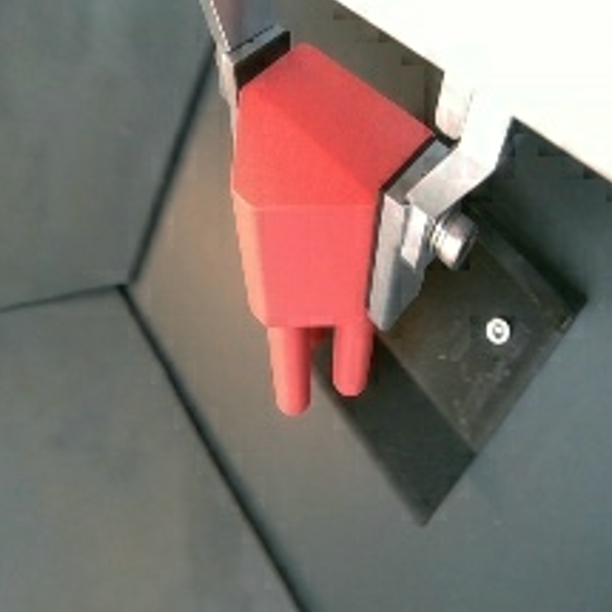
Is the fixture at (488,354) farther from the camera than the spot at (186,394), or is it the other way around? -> The spot at (186,394).
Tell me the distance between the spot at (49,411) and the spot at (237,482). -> 16.6cm.
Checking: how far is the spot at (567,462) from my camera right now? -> 21.0cm.
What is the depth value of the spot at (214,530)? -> 31.9cm.
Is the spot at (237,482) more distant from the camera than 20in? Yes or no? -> No.
